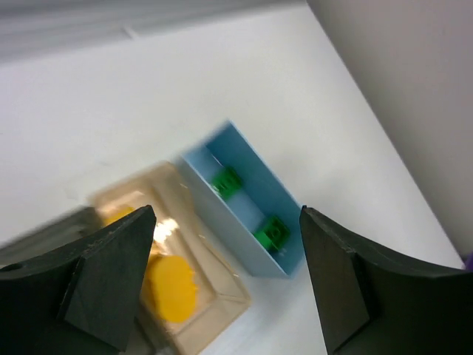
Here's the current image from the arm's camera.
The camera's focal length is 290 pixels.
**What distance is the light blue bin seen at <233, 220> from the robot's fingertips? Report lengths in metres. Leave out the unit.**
0.158

